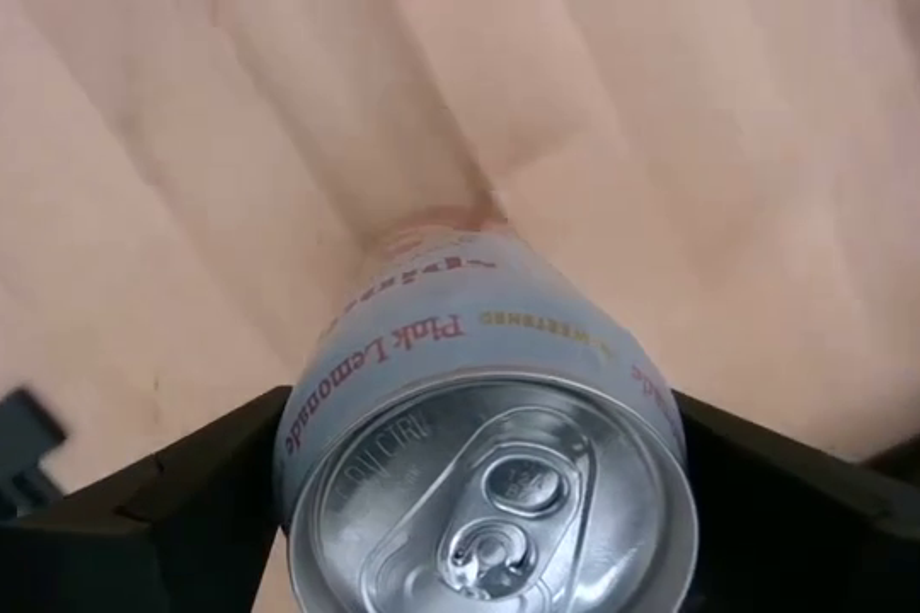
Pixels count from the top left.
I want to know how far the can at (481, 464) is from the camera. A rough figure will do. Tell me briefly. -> Estimated at 8 centimeters.
